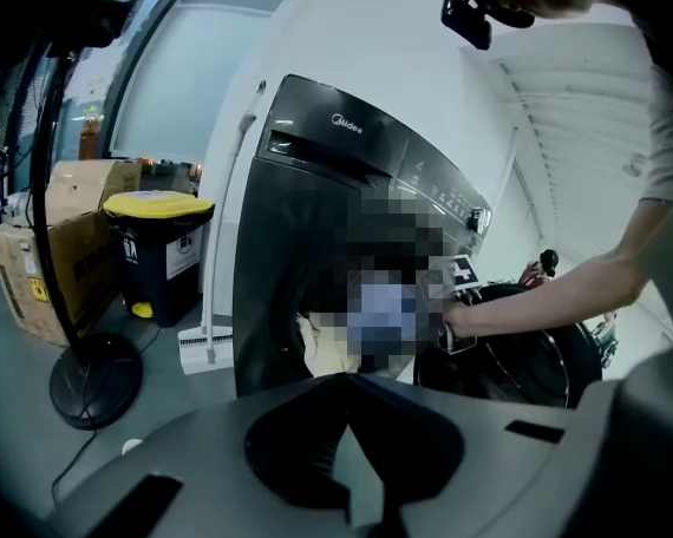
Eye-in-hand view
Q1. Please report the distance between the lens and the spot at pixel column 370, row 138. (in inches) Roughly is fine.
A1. 9 in

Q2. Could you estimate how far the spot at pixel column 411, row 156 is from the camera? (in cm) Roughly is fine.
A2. 26 cm

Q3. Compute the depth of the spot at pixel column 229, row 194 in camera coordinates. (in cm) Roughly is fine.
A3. 77 cm

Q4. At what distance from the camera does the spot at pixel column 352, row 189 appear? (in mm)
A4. 255 mm

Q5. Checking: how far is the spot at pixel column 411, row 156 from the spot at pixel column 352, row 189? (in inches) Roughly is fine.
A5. 5 in

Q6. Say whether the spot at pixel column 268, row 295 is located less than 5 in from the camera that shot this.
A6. No

